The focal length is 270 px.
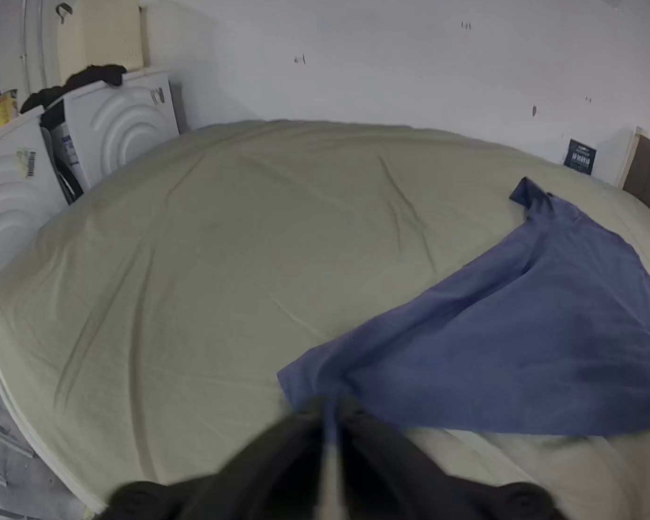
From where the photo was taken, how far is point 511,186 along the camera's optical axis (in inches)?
18.28

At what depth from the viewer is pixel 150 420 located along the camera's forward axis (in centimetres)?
14.8

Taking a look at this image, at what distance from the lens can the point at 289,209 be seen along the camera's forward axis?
377 mm

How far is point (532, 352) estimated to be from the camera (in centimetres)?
16.4

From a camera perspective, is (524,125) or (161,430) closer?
(161,430)

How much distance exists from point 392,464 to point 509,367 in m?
0.16

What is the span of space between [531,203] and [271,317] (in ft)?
1.47

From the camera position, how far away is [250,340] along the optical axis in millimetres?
209

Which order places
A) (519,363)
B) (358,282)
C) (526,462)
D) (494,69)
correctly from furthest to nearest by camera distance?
1. (494,69)
2. (358,282)
3. (519,363)
4. (526,462)

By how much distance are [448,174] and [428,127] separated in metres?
0.62

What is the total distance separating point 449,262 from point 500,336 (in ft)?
0.38

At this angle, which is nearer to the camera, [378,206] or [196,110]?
[378,206]

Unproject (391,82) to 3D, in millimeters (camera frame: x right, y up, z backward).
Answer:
(251, 699, -879)

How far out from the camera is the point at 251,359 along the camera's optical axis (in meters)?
0.20

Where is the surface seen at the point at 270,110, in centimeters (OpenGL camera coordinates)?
(-24.2, 66.4, -105.2)

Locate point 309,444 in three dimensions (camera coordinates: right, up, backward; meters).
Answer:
(-0.005, -0.057, -0.070)

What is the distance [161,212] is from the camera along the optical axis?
398 mm

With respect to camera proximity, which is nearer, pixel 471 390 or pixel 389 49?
pixel 471 390

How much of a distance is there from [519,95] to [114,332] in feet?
4.42

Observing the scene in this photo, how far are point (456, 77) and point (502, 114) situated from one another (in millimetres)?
240

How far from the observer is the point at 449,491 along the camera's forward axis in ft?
0.14

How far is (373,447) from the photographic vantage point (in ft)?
0.21

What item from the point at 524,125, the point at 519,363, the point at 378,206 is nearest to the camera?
the point at 519,363
